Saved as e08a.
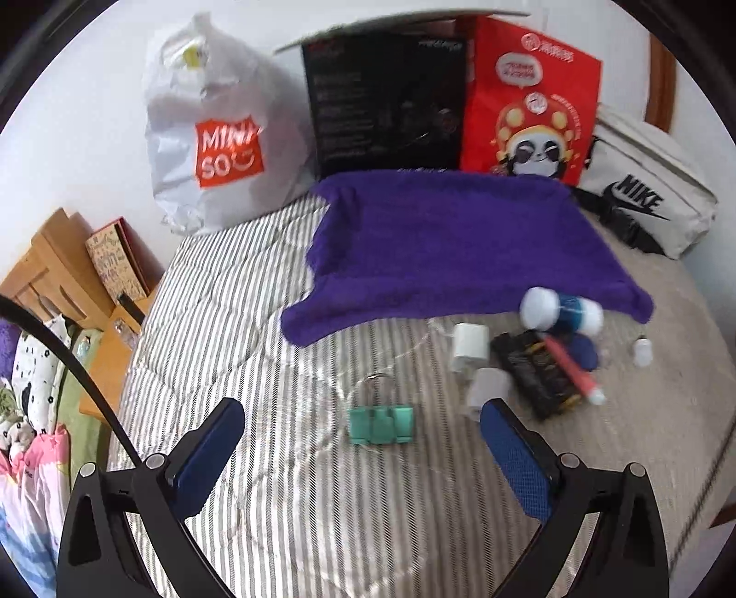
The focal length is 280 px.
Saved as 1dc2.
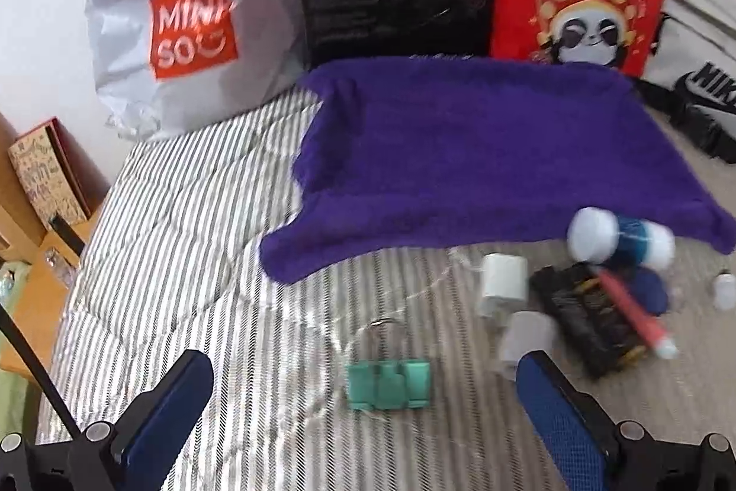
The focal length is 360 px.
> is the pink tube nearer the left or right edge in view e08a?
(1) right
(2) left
1
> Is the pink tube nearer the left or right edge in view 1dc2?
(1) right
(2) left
1
